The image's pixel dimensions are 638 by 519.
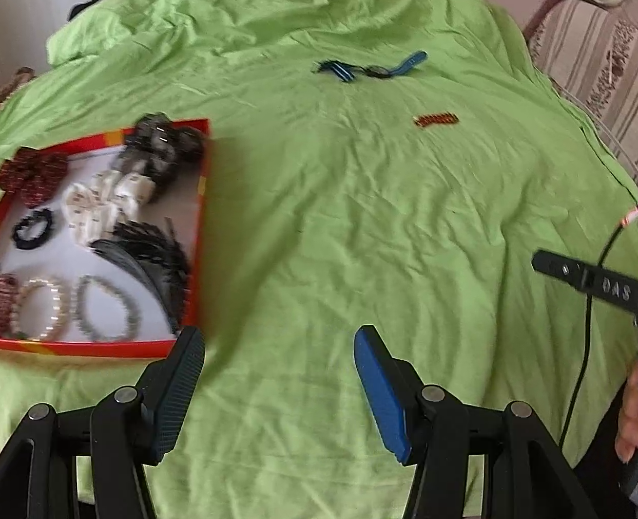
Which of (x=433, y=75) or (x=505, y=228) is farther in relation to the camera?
(x=433, y=75)

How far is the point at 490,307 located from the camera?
0.696 feet

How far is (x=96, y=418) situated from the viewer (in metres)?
0.06

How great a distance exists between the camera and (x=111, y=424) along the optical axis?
56mm

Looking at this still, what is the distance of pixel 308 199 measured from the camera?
287 mm

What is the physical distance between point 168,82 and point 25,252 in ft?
1.21

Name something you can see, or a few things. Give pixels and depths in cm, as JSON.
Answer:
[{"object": "green cloth", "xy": [334, 225], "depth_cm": 27.1}, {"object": "red tray", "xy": [78, 347], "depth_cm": 15.8}]

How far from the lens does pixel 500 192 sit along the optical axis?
0.32m

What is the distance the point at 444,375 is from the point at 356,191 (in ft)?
0.61

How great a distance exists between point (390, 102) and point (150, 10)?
1.806 feet

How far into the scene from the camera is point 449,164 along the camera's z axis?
0.34 meters

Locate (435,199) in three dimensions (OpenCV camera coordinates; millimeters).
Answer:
(120, -60, 304)

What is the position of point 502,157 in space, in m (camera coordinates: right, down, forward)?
(0.254, -0.134, 0.362)

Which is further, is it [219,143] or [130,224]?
[219,143]

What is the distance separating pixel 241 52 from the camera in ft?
1.57

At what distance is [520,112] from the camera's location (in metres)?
0.43

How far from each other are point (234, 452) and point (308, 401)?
0.185 ft
